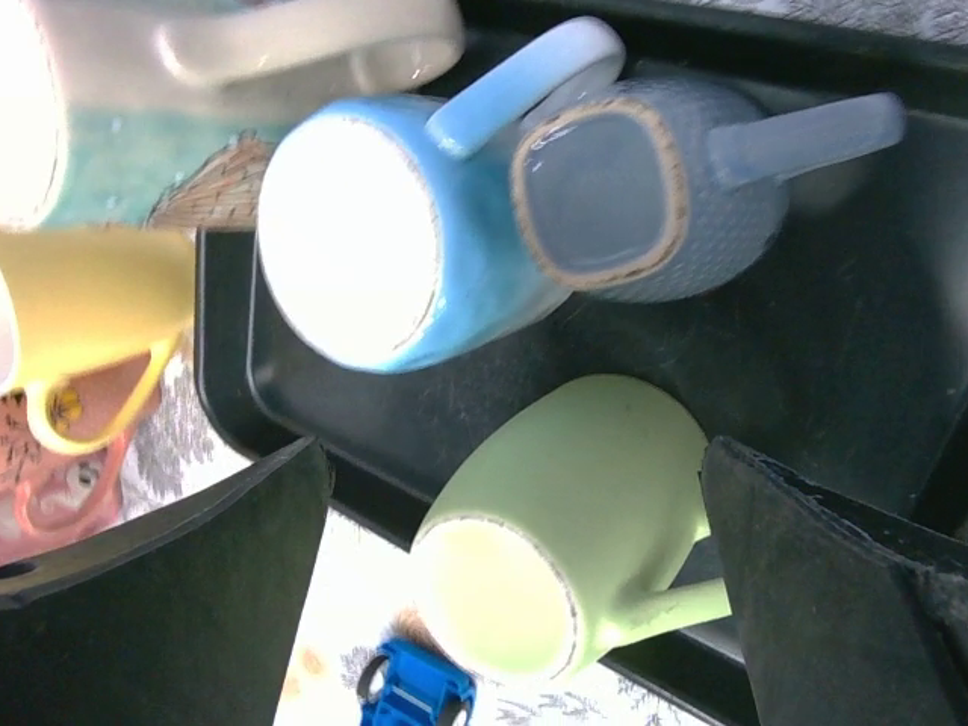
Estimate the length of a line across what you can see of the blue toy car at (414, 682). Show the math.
True size ≈ 6.2 cm
Edge pixels: (359, 682), (474, 682)
Size in pixels = 474 − 359 = 115 px
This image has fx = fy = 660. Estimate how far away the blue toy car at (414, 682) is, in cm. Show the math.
Distance from the camera = focal length × true size / size in pixels = 660 × 6.2 / 115 = 35.6 cm
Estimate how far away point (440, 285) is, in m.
0.181
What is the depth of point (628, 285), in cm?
16.0
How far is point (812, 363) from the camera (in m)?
0.224
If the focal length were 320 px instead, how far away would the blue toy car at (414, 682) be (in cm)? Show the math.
Distance from the camera = focal length × true size / size in pixels = 320 × 6.2 / 115 = 17.3 cm
